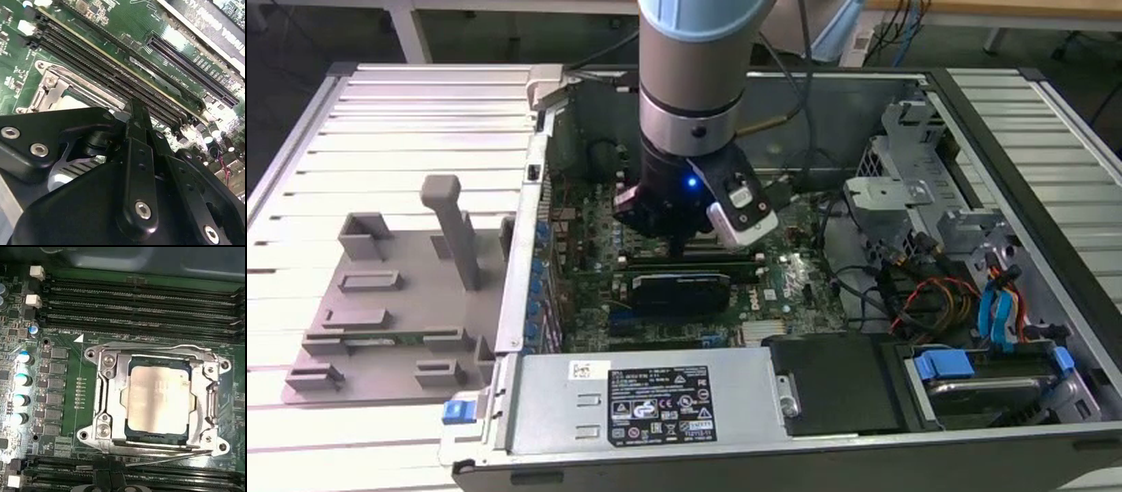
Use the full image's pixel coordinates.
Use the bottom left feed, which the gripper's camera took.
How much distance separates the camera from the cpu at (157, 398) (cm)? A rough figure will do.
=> 18
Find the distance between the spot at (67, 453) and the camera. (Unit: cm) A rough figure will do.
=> 18
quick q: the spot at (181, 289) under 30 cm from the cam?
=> Yes
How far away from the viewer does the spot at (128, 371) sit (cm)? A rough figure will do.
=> 19
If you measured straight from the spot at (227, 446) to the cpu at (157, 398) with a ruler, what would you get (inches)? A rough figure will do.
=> 2
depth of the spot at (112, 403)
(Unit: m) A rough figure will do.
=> 0.18
